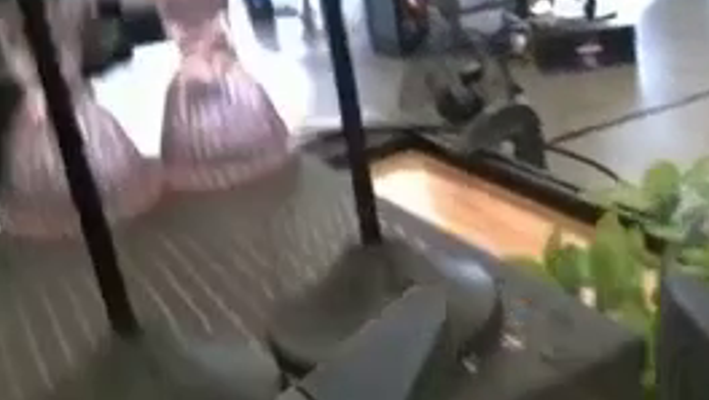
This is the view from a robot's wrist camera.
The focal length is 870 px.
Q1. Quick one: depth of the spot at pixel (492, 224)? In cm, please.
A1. 66.4

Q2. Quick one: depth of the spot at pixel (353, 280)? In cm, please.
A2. 25.3

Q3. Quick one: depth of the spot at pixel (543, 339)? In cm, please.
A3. 24.0

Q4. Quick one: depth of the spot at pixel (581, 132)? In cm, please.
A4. 354.6

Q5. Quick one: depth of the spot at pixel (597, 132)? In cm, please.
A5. 351.0

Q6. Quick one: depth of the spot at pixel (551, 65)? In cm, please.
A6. 464.9

